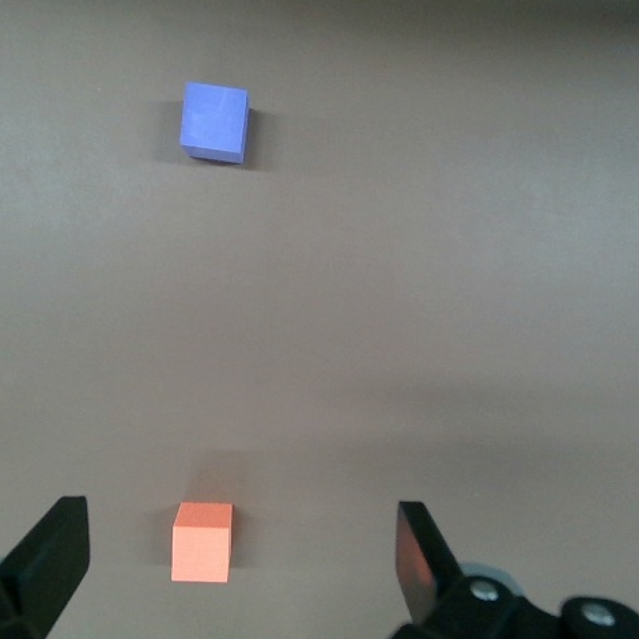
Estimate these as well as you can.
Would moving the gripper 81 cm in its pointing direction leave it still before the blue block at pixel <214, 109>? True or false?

false

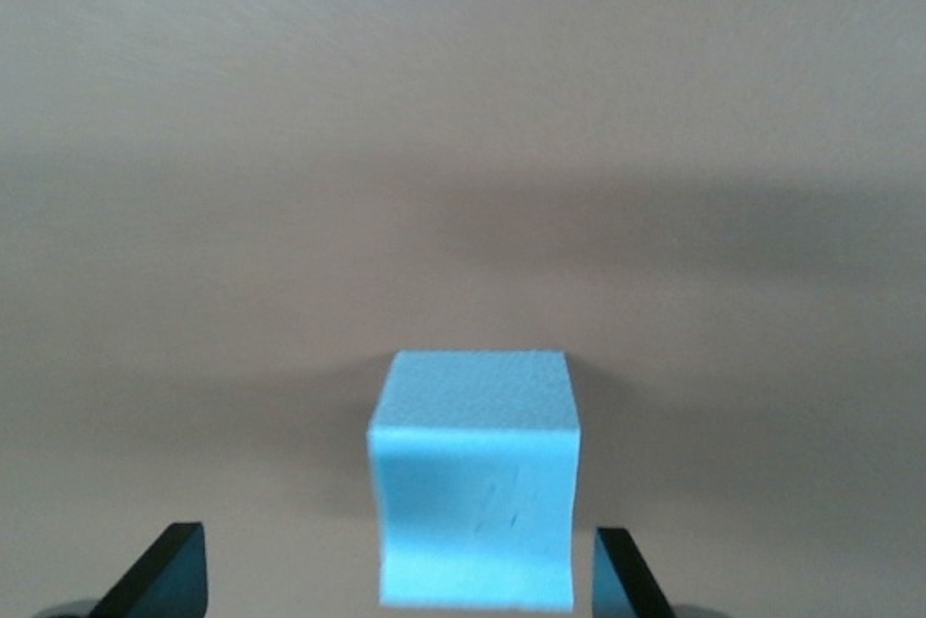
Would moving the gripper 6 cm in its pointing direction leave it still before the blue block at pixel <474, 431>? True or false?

false

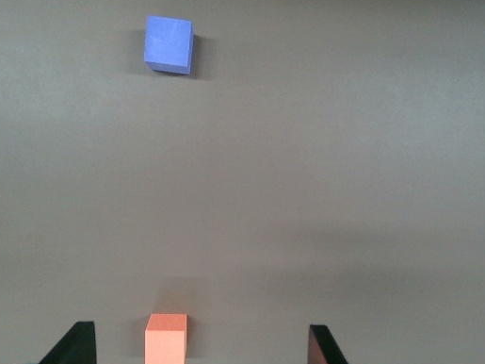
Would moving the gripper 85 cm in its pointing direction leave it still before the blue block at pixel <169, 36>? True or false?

false

